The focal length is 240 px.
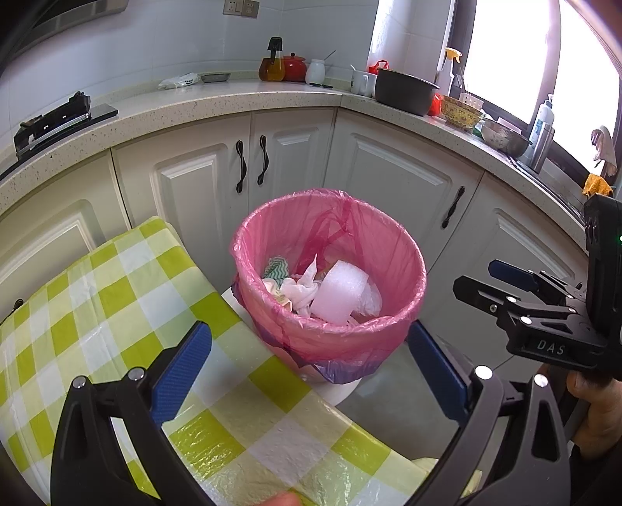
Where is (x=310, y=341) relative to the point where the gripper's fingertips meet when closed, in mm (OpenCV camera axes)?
(1, 44, 85)

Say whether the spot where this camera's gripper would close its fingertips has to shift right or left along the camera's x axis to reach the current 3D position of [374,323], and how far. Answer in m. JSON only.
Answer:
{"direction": "right", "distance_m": 0.059}

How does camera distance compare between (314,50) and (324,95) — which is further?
(314,50)

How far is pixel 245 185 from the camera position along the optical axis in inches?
21.45

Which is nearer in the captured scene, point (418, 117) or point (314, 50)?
point (418, 117)

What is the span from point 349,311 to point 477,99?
89.2 centimetres

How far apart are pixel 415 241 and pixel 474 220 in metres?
0.194

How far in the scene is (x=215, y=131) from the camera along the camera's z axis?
15.60 inches

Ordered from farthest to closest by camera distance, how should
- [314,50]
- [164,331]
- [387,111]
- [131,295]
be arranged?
[314,50]
[387,111]
[131,295]
[164,331]

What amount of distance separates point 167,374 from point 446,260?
0.704 meters

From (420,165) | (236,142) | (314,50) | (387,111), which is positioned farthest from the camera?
(314,50)

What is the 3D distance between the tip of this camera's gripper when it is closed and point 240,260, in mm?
133

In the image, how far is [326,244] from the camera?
16.67 inches

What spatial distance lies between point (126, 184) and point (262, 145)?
12.30 inches

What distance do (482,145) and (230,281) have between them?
2.682 feet

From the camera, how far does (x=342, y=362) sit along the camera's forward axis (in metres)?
0.252

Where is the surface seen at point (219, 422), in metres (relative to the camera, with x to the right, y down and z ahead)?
(-0.088, 0.161, 0.181)

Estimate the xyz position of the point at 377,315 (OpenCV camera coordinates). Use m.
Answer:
(0.110, 0.095, 0.370)

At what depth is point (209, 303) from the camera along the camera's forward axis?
280 mm

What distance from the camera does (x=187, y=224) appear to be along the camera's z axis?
475 millimetres

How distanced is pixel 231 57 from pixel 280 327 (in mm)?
1085

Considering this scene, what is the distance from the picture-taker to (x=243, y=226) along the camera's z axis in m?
0.283

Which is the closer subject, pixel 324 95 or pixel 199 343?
pixel 199 343

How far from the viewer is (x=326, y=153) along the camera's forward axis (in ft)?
2.314

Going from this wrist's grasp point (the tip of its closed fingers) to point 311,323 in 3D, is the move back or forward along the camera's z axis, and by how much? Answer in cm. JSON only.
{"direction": "forward", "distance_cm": 7.1}

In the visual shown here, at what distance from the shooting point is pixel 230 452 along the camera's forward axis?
0.161 metres

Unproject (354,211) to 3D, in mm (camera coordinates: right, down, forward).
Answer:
(70, -72, 369)
